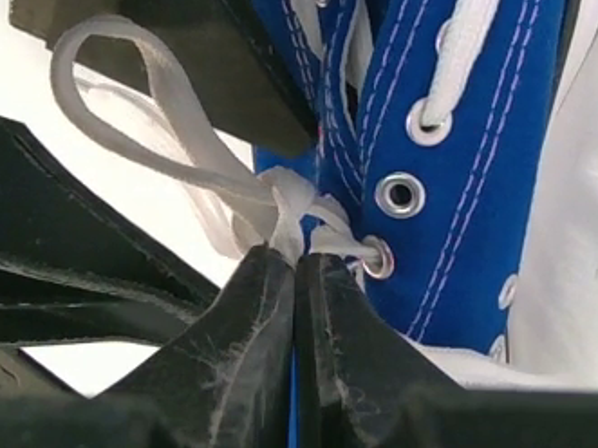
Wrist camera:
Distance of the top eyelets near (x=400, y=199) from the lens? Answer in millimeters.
160 mm
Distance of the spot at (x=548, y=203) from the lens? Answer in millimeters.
202 mm
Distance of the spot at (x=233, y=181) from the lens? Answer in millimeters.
174 mm
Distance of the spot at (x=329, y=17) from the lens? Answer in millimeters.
167 mm
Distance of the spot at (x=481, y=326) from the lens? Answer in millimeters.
174 mm
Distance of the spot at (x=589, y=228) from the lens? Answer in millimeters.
199 mm
